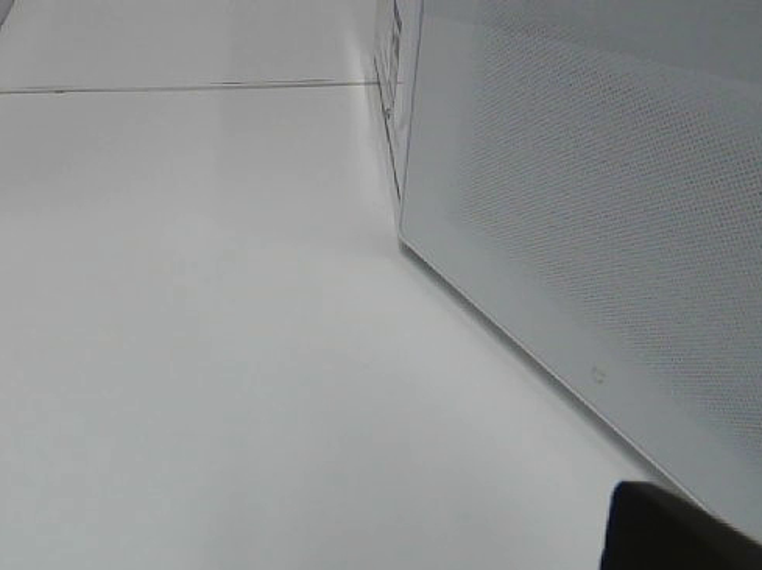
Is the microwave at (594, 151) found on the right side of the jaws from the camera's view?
Yes
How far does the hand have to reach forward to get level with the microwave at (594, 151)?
Approx. 21.0cm.
